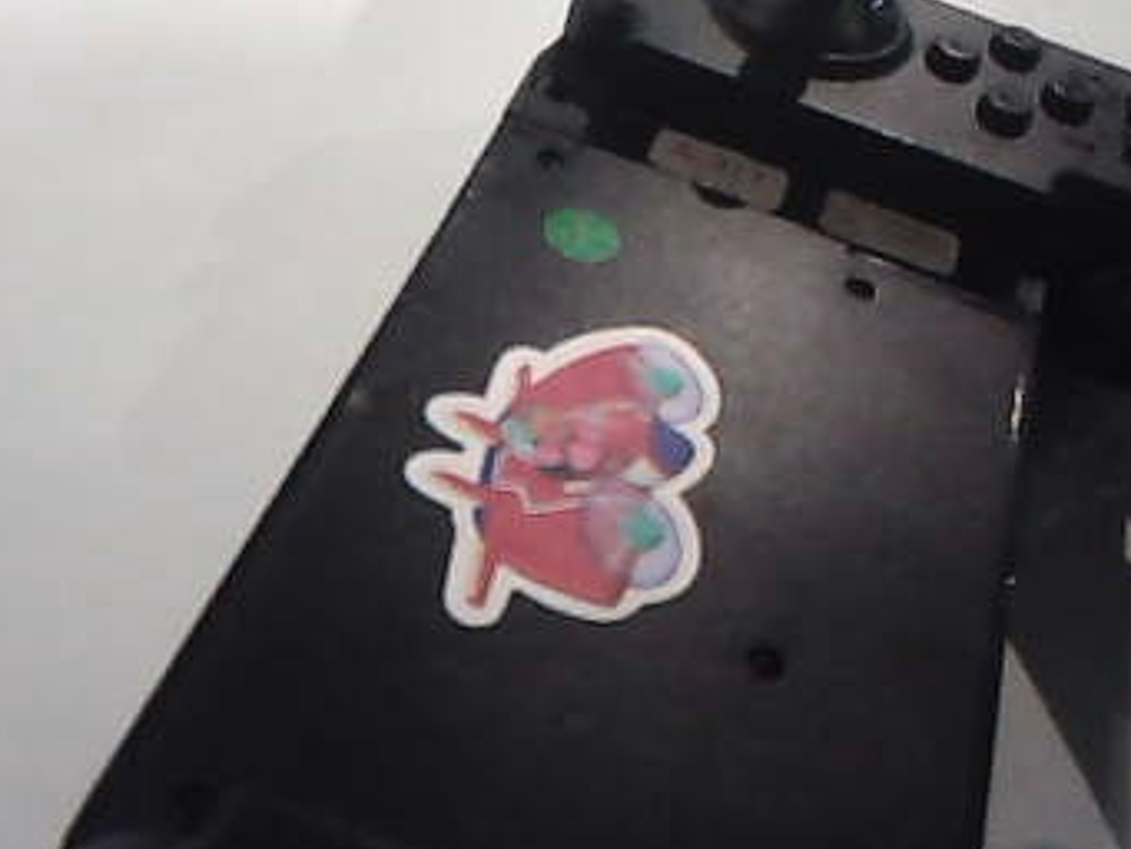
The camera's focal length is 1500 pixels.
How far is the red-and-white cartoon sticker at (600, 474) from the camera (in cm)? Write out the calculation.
Physical span ≈ 3.5 cm
Endpoints: (410, 484), (708, 469)
Span in the image = √((708 − 410)² + (484 − 469)²) = 298 px
Distance from the camera = focal length × physical span / span in the image = 1500 × 3.5 / 298 = 17.6 cm
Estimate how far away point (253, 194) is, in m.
0.226
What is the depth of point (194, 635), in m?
0.144
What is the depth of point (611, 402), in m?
0.177
